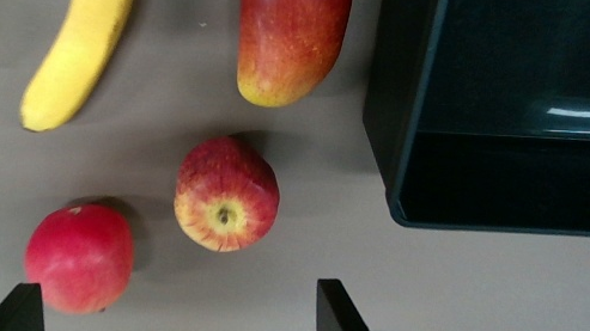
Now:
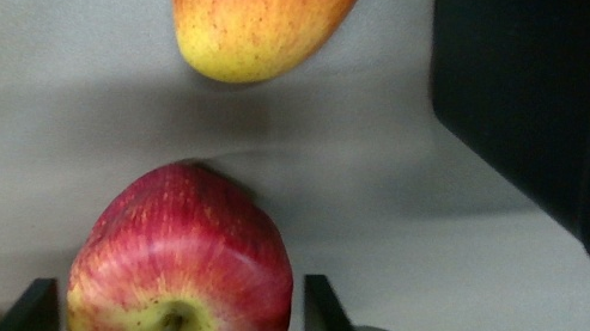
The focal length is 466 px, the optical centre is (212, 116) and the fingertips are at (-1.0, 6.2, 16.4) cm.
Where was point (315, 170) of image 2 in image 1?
[295, 143]
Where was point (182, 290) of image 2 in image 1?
[232, 199]
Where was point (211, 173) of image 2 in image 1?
[244, 142]
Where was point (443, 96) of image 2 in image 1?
[366, 118]
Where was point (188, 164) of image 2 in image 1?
[231, 135]
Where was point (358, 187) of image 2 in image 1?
[316, 153]
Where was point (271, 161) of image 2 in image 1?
[273, 137]
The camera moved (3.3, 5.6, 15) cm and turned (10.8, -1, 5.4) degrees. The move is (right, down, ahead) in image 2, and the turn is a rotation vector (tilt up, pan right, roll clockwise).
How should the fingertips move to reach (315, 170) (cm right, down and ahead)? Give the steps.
Same point in image 1: (295, 143)
Lens distortion: small
Without the rotation = (295, 143) rotated by (-10.8, 1, -5.4) degrees = (312, 225)
Parallax in y = 225 − 170 = 55 px
Pixels from centre = 225 − 116 = 109 px
Depth = (focal length × move down − pixels from centre × move ahead) ÷ parallax = (466 × 5.6 − 109 × 15) ÷ 55 = (2609.6 − 1635) ÷ 55 = 974.6 ÷ 55 = 17.7 cm
Right of the camera = (x − centre x) × depth ÷ focal length = (315 − 212) × 17.7 ÷ 466 = 3.9 cm
Down from the camera = (y − centre y) × depth ÷ focal length = (170 − 116) × 17.7 ÷ 466 = 2.1 cm
From the fingertips = (right, down, depth) − fingertips = (3.9, 2.1, 17.7) − (-1.0, 6.2, 16.4) = (4.9, -4.1, 1.3) cm
Would closing now pinch that exact spot? no
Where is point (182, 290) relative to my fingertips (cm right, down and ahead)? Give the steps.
Same point in image 1: (232, 199)
Lens distortion: small
Without the rotation = (232, 199) rotated by (-10.8, 1, -5.4) degrees = (254, 291)
Parallax in x = 254 − 182 = 72 px
Pixels from centre = 254 − 212 = 42 px
Depth = (focal length × move right − pixels from centre × move ahead) ÷ parallax = (466 × 3.3 − 42 × 15) ÷ 72 = (1537.8 − 630) ÷ 72 = 907.8 ÷ 72 = 12.6 cm
Right of the camera = (x − centre x) × depth ÷ focal length = (182 − 212) × 12.6 ÷ 466 = -0.8 cm
Down from the camera = (y − centre y) × depth ÷ focal length = (290 − 116) × 12.6 ÷ 466 = 4.7 cm
From the fingertips = (right, down, depth) − fingertips = (-0.8, 4.7, 12.6) − (-1.0, 6.2, 16.4) = (0.2, -1.5, -3.8) cm
Would closing now pinch that exact spot? maybe
